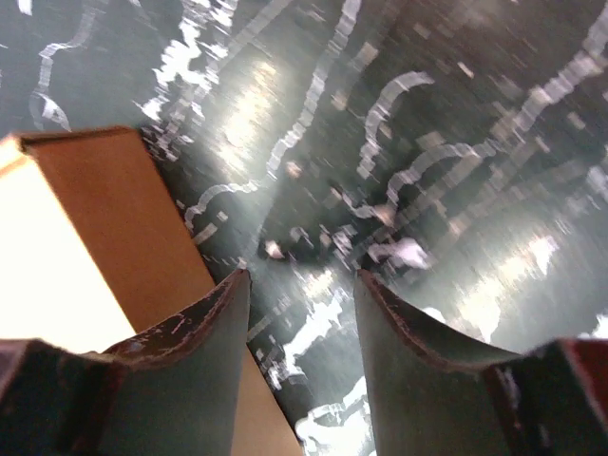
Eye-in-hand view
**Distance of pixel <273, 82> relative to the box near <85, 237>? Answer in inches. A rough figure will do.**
Approximately 3in.

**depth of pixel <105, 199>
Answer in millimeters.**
I'd estimate 130mm.

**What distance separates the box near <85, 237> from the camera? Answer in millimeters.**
Its depth is about 118mm.

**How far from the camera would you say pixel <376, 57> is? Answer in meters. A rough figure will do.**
0.13m, roughly.

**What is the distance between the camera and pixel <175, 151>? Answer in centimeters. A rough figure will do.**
The depth is 16cm.

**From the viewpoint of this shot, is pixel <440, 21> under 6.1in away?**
Yes

